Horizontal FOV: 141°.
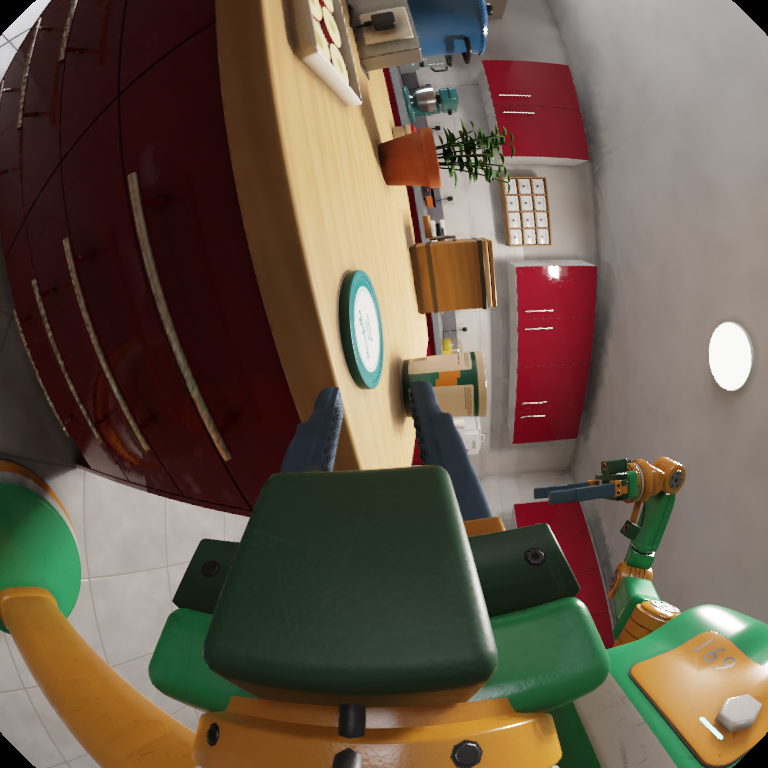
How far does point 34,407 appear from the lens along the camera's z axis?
0.442m

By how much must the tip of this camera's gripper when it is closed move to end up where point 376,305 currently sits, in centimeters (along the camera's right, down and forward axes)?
(-0.3, -8.9, 15.0)

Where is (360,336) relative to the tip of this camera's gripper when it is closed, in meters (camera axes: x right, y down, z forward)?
(-0.015, -0.047, 0.089)

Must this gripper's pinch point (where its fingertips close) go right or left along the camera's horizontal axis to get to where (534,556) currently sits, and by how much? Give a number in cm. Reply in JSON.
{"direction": "right", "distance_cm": 3.4}

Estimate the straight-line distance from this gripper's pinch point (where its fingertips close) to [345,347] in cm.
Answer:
7.9

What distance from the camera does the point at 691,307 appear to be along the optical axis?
1029 mm

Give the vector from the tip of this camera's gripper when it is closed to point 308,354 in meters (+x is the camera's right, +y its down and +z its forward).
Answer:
(-0.048, -0.028, 0.045)

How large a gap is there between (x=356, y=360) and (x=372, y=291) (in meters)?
0.100

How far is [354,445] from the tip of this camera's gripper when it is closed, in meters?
0.095

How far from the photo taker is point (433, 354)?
2133 mm

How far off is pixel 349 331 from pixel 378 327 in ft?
0.314

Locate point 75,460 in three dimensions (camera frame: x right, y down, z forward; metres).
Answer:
(-0.876, 0.217, 0.558)

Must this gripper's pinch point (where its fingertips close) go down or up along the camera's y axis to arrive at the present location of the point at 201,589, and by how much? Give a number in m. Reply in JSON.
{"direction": "down", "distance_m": 0.034}

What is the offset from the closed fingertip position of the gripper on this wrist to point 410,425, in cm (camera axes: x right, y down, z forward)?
(5.0, 6.4, 36.9)

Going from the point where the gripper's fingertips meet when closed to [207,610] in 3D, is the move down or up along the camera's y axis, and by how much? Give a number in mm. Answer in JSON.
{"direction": "down", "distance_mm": 36}

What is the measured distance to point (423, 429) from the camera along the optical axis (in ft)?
0.393

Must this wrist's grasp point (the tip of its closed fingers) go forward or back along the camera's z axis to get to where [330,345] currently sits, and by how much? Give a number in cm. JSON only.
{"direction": "forward", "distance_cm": 4.5}

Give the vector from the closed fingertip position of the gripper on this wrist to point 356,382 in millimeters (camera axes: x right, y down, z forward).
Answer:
(-18, -9, 89)

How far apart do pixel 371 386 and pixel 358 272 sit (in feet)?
0.330

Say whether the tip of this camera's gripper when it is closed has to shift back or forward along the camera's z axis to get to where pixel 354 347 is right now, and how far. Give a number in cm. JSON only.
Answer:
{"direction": "forward", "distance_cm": 6.7}
